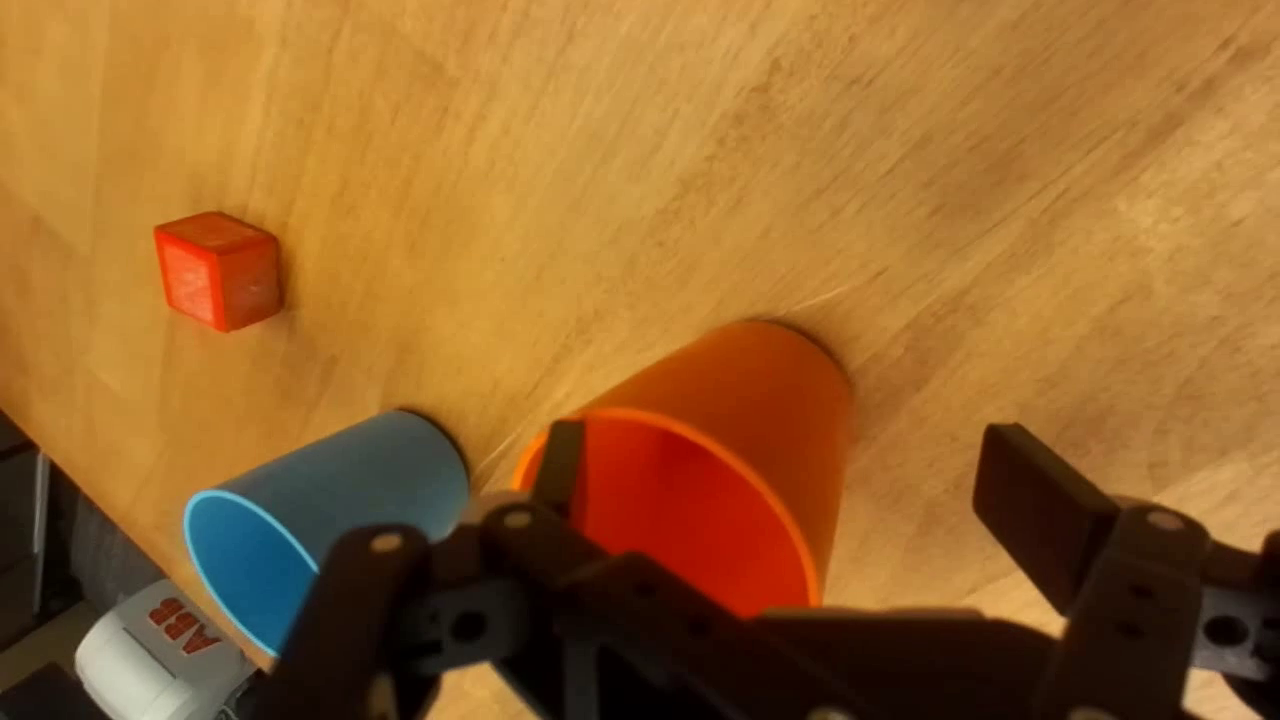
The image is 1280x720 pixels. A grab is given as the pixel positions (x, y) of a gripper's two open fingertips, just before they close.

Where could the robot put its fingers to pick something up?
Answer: [[210, 160], [267, 360]]

